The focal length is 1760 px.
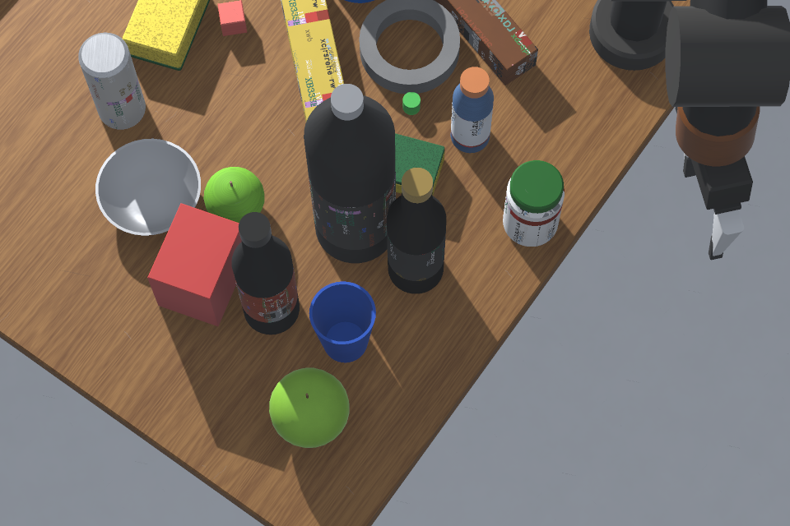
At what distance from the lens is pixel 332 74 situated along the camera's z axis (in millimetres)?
1934

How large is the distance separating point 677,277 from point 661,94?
0.95 metres

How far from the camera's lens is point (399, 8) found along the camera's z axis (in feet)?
6.50

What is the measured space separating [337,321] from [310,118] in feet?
0.87

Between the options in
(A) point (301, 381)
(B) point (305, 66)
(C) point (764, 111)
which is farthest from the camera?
(C) point (764, 111)

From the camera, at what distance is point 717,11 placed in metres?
1.27

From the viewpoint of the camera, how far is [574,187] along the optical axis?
6.320 feet

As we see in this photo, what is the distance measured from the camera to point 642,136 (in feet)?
6.39

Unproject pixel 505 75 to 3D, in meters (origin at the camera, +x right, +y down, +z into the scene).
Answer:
(0.122, -0.208, 1.948)

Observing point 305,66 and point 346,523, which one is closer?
point 346,523

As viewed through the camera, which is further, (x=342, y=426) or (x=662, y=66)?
(x=662, y=66)

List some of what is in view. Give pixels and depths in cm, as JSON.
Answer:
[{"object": "can", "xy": [112, 80], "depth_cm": 184.2}, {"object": "jar", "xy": [533, 203], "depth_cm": 180.4}]

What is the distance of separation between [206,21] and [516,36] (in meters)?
0.35

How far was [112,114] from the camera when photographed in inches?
75.39

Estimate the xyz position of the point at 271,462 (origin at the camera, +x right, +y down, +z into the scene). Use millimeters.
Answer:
(-127, 206, 1818)

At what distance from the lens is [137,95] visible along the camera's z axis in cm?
190.8

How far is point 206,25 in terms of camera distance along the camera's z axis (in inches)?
78.76

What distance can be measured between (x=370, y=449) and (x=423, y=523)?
3.085 feet
